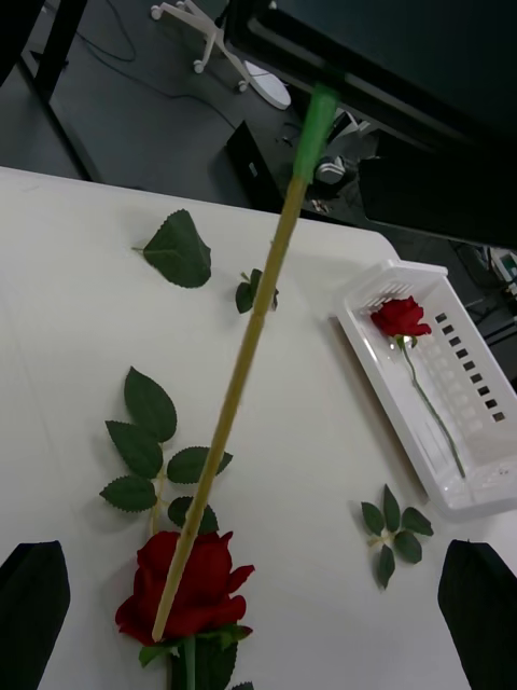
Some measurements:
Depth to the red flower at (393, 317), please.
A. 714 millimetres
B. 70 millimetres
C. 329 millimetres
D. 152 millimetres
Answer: A
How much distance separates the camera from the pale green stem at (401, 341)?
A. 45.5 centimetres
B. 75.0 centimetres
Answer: B
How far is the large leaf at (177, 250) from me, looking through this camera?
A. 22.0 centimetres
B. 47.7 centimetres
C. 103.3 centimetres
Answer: B
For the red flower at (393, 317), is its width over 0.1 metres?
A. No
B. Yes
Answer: A
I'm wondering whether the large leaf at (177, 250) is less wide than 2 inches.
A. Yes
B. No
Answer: B
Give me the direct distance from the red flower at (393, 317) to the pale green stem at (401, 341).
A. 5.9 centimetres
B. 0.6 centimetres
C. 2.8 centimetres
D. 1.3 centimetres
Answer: A
